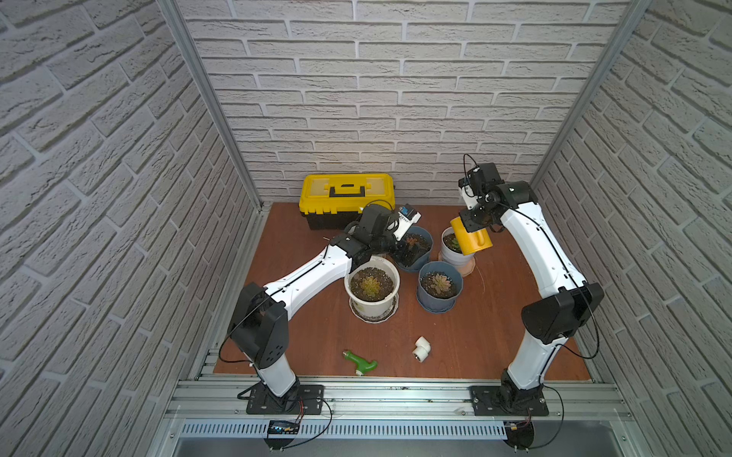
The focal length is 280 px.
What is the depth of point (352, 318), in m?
0.893
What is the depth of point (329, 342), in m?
0.853
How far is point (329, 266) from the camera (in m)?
0.552
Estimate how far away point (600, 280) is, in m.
0.829
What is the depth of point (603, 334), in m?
0.822
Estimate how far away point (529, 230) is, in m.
0.521
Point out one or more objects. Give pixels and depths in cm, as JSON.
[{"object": "aluminium base rail", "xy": [343, 400], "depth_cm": 77.0}, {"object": "white PVC elbow fitting", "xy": [423, 347], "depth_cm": 82.0}, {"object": "green spray nozzle", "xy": [363, 366], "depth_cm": 80.2}]
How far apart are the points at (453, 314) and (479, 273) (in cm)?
20.1
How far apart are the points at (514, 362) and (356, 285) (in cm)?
46.7
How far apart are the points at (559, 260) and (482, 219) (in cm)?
21.0
